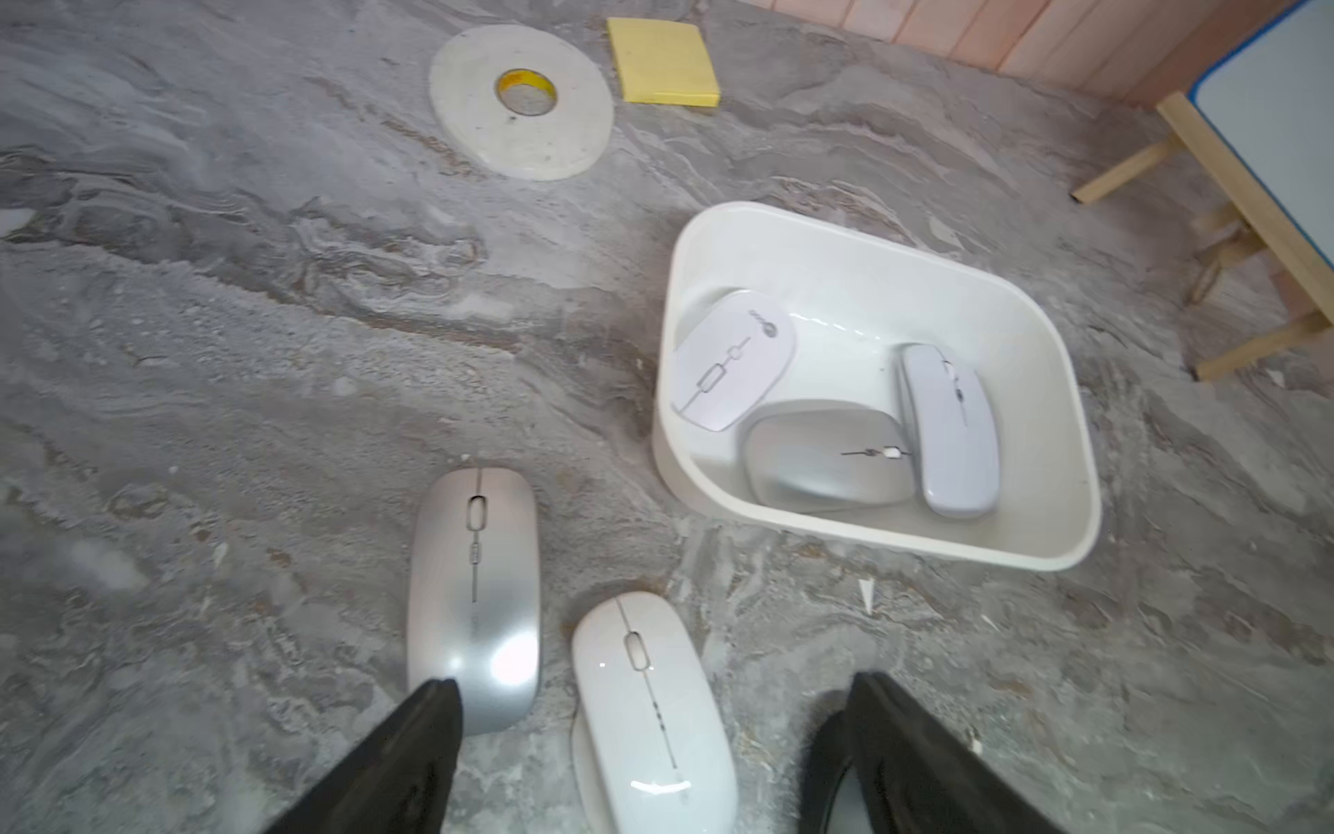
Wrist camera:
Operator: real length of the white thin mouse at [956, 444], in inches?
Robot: I make the white thin mouse at [956, 444] about 4.1 inches.
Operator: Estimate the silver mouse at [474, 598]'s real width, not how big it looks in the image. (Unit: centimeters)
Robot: It's about 5.4 centimeters across.
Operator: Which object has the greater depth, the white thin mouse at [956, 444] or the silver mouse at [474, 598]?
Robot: The more distant is the white thin mouse.
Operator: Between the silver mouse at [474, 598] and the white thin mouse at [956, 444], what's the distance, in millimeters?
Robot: They're about 283 millimeters apart.
